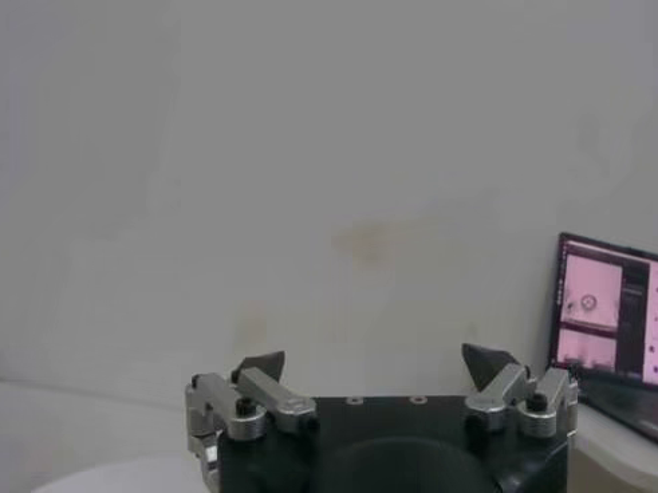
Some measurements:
Input: Tell me the distance between the camera and pixel (538, 141). Tell me briefly.
Output: Maybe 77 cm.
Input: Quick check: how far is pixel (133, 407) from pixel (220, 161)? Tell me briefly.
Output: Roughly 39 cm.
Input: What depth does the camera see pixel (397, 350) at? Tell me briefly.
Output: It's about 74 cm away.
Input: How far is pixel (51, 30) located from pixel (134, 98)? Tell me briefly.
Output: Around 17 cm, point to point.
Input: How much distance separates the camera from pixel (220, 161)? Tell me briefly.
Output: Roughly 71 cm.
Input: Let me check the distance from pixel (397, 350) to pixel (538, 141). Tell me briefly.
Output: Roughly 45 cm.
Input: Tell me the distance between the camera and pixel (491, 296). Tell me briefly.
Output: Approximately 76 cm.
Input: Say the depth of pixel (133, 407). Tell me briefly.
Output: It's 67 cm away.
